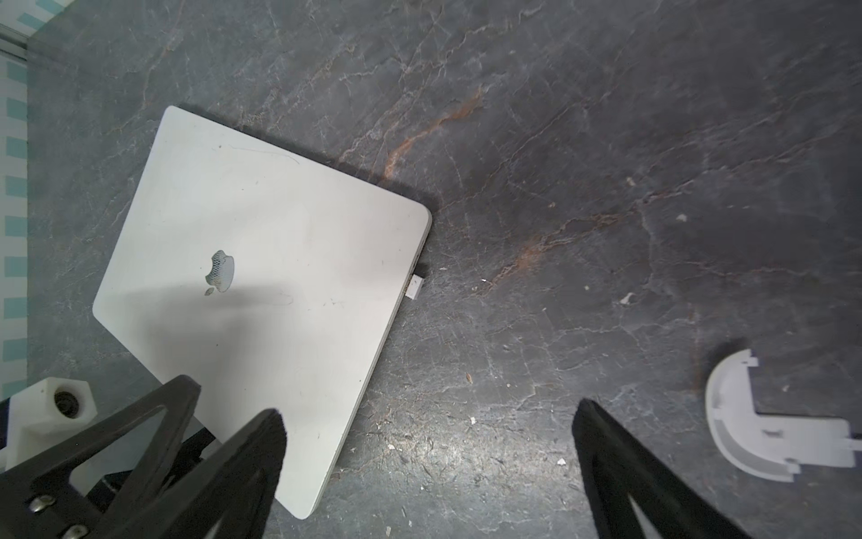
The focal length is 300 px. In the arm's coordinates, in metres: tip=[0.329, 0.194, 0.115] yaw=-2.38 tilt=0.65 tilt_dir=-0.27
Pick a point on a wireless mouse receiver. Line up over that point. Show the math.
Wireless mouse receiver: at (415, 285)
Where the gripper would land: (485, 360)
Offset right in the picture ≈ -0.047 m
Offset up in the picture ≈ 0.045 m
Picture right, in the arm's axes = (cos(yaw), sin(yaw)) = (cos(-2.38), sin(-2.38)) = (-0.724, -0.690)
Picture up, in the arm's axes = (-sin(yaw), cos(yaw)) = (0.690, -0.724)
Move = offset right × picture right + offset up × picture up = -0.047 × (-0.724, -0.690) + 0.045 × (0.690, -0.724) = (0.065, 0.000) m
Goal = tip + move = (0.329, 0.194) + (0.065, 0.000) = (0.394, 0.194) m
Distance to move = √(0.065² + 0.000²) = 0.065 m
Lined up before the move (within 0.02 m)? 0.065 ≥ 0.02, so no
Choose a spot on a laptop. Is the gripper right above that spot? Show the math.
Laptop: at (279, 224)
Where the gripper would land: (485, 360)
Offset right in the picture ≈ -0.167 m
Offset up in the picture ≈ 0.092 m
Picture right, in the arm's axes = (cos(yaw), sin(yaw)) = (cos(-2.38), sin(-2.38)) = (-0.724, -0.690)
Picture up, in the arm's axes = (-sin(yaw), cos(yaw)) = (0.690, -0.724)
Move = offset right × picture right + offset up × picture up = -0.167 × (-0.724, -0.690) + 0.092 × (0.690, -0.724) = (0.184, 0.049) m
Goal = tip + move = (0.329, 0.194) + (0.184, 0.049) = (0.513, 0.243) m
Distance to move = √(0.184² + 0.049²) = 0.190 m
Lined up (within 0.02 m)? 0.190 ≥ 0.02, so no
